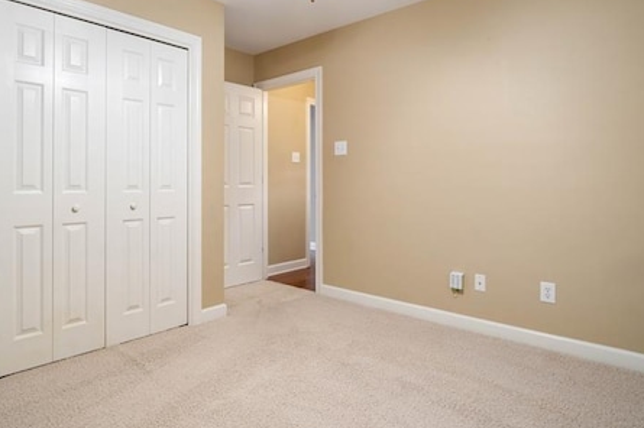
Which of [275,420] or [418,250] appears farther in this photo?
[418,250]

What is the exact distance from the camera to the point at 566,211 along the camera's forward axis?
9.29 feet

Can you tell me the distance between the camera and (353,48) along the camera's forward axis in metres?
3.70

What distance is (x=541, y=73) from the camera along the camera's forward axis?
9.31 ft

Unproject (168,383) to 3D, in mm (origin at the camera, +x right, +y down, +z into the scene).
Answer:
(-813, 885, 2176)

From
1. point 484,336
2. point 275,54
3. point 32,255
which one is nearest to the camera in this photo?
point 32,255

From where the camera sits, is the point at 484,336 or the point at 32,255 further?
the point at 484,336

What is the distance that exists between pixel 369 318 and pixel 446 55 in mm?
2107

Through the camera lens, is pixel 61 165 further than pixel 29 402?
Yes

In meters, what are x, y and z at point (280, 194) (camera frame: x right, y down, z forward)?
(-0.51, -0.24, 4.85)

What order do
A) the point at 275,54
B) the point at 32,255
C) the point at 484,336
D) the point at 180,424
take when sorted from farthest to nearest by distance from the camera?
the point at 275,54 → the point at 484,336 → the point at 32,255 → the point at 180,424

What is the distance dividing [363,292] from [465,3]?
244cm

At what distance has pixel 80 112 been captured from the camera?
7.60 feet

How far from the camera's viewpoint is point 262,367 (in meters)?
2.43

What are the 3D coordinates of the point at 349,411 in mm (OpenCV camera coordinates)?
(111, 900, 2031)

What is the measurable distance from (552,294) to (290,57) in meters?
3.05

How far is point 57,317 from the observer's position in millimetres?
2313

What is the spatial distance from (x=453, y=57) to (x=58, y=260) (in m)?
3.04

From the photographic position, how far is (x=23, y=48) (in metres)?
2.05

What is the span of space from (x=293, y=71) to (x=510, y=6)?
2.01 metres

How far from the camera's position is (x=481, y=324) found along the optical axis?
3199mm

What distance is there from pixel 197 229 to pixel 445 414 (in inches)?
76.8

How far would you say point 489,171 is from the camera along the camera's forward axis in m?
3.10
